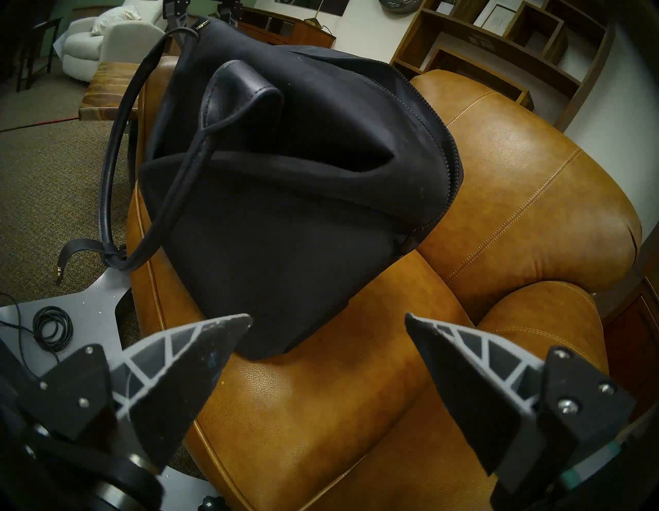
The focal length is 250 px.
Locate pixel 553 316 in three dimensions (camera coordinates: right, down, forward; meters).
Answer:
(0.356, 0.105, 0.334)

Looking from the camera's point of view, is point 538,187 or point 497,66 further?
point 497,66

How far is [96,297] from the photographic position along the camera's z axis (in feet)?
1.88

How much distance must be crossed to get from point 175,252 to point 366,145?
213 mm

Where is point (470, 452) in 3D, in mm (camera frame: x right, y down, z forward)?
(108, 151, 155)

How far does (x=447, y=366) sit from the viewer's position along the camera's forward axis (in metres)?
0.08

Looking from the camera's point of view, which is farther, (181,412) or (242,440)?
(242,440)

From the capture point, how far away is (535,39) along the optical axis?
1043 millimetres

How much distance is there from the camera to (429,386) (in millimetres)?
320

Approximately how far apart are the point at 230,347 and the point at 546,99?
1.87 meters

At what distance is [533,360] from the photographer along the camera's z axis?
0.205 feet

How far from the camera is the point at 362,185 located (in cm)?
15.9

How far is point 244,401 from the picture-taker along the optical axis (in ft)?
0.76

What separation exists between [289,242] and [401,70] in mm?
1903

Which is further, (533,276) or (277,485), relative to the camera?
(533,276)

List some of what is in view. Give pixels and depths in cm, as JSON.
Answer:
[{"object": "bag", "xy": [285, 200], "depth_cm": 19.1}]

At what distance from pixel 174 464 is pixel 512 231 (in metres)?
0.89

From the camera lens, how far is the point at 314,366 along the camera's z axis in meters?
0.27
